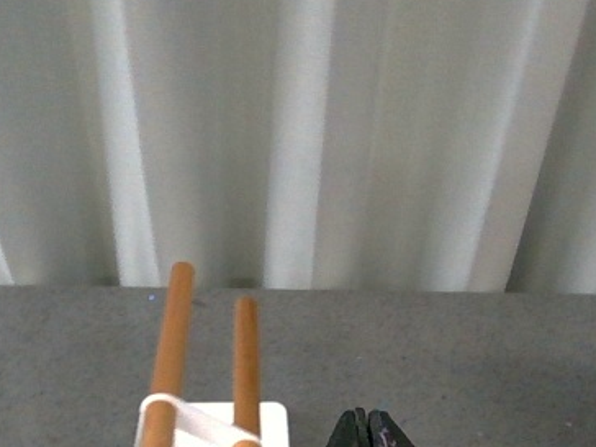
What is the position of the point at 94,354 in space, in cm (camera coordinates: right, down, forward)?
(-17.2, 11.1, 54.2)

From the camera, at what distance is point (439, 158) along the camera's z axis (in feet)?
1.987

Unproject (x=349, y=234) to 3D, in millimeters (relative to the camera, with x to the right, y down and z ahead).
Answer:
(49, 12, 627)

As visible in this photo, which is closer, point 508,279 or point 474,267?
point 474,267

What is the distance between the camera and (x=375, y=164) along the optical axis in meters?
0.604

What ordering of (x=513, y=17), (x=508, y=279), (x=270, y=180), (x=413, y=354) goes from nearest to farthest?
(x=513, y=17) → (x=413, y=354) → (x=270, y=180) → (x=508, y=279)

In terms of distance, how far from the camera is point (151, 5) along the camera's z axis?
0.502 metres

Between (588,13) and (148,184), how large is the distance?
0.388m

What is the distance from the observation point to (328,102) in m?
0.544

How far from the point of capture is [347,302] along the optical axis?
25.01 inches

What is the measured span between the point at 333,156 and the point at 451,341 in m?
0.197

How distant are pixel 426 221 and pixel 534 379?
0.602 ft

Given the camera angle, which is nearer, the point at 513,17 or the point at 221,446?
the point at 221,446

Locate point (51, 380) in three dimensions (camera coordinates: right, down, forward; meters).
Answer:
(-0.197, 0.126, 0.510)

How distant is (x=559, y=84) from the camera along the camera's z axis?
0.552 meters

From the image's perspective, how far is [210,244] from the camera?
2.110 feet

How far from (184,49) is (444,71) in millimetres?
215

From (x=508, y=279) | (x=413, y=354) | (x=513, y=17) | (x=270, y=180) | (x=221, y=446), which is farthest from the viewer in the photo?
(x=508, y=279)

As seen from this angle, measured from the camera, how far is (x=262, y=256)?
0.655m

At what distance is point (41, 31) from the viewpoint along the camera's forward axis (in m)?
0.547

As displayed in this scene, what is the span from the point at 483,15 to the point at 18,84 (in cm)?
38.0

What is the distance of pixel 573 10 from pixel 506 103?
0.268ft

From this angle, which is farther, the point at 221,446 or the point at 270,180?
the point at 270,180
